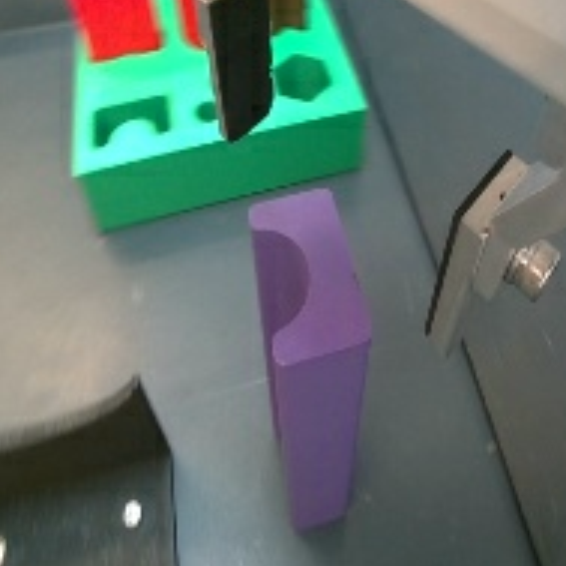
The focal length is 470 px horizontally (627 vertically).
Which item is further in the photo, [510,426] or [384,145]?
[384,145]

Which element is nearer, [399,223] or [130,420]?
[130,420]

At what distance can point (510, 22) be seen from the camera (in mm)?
70

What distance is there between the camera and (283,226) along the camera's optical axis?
0.619 feet

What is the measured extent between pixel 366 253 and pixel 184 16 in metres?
0.221

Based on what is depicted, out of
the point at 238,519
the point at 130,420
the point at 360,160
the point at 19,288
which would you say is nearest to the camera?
the point at 130,420

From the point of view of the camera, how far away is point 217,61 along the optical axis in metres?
0.145

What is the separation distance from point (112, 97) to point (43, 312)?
143 mm

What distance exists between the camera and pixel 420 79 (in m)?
0.410

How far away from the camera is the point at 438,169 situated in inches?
14.66

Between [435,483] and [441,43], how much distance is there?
0.914 ft

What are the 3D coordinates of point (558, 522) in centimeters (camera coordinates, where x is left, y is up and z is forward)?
(-15.7, -10.2, 25.2)

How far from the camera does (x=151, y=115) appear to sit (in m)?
0.406

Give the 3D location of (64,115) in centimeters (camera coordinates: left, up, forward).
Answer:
(21.2, 12.2, 47.0)

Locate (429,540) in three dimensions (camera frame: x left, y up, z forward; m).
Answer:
(-0.088, -0.116, 0.272)

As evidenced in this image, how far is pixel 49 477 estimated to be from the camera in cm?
28.2

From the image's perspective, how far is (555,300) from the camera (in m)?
0.278

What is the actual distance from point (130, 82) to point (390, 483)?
32.0 centimetres

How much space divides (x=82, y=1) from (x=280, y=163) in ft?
0.614

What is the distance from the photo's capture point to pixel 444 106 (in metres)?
0.381

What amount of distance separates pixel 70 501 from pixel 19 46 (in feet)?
1.346

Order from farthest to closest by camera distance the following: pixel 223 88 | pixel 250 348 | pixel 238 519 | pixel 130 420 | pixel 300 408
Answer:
1. pixel 250 348
2. pixel 238 519
3. pixel 130 420
4. pixel 300 408
5. pixel 223 88

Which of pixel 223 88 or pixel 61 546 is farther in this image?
pixel 61 546
